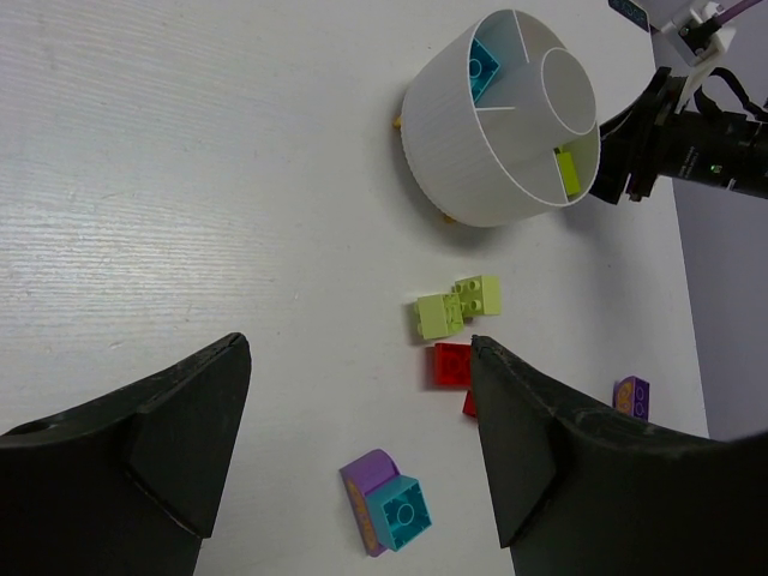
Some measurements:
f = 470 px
Would a sticker reading 'bigger of the pair' be misplaced if it went on the lime green lego @ (478, 293) rather than the white divided dish @ (481, 159)? yes
When grasped by the same hand, would the lime green lego @ (478, 293) stick out further from the fingers than the white divided dish @ (481, 159)? no
